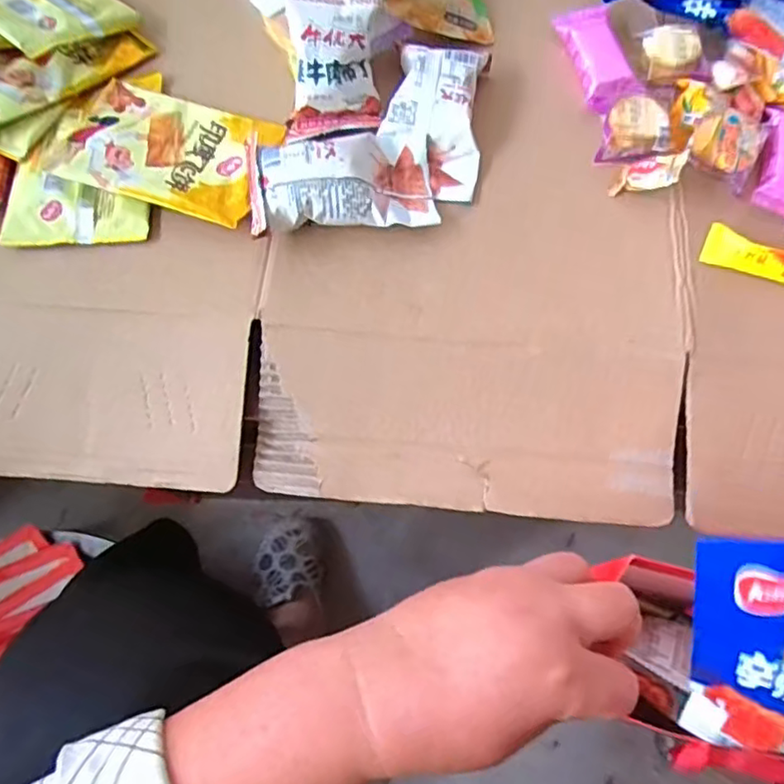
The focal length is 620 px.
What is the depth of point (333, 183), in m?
0.412
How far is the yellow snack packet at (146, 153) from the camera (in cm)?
45.1
